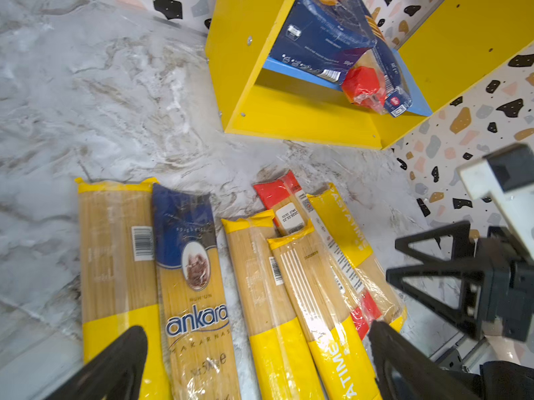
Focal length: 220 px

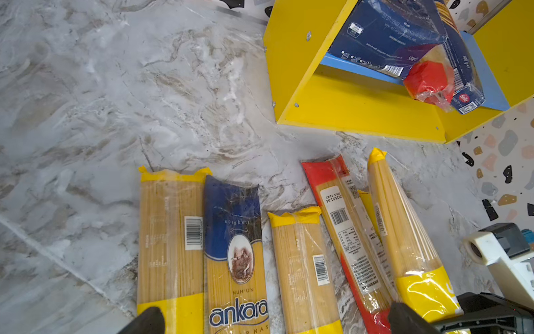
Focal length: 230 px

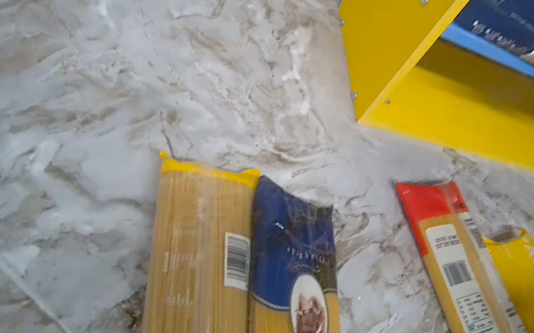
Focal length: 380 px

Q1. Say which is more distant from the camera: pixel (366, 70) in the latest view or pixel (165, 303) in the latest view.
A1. pixel (366, 70) in the latest view

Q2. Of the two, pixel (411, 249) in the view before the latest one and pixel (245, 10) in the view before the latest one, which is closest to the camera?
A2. pixel (411, 249) in the view before the latest one

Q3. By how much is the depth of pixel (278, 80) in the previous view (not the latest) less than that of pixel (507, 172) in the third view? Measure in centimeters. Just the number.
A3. 8.0

